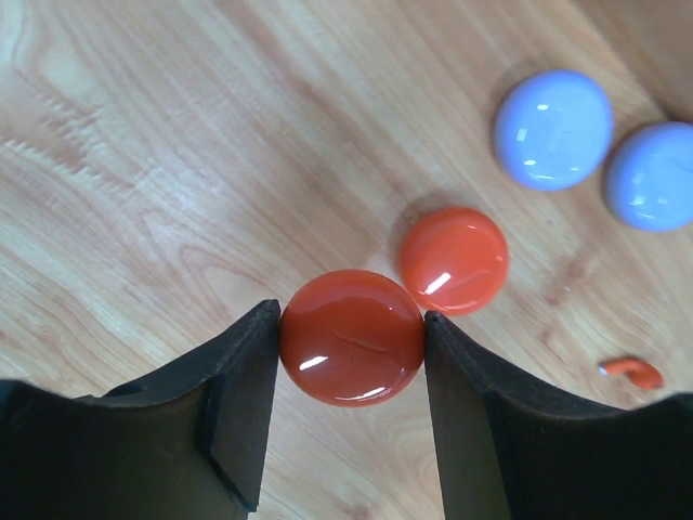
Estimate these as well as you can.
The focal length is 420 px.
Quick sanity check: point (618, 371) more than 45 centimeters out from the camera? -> no
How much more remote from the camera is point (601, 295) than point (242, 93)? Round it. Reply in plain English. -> 5 centimeters.
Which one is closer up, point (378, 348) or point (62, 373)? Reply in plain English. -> I'd say point (378, 348).
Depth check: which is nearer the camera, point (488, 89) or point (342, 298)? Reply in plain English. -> Point (342, 298), I think.
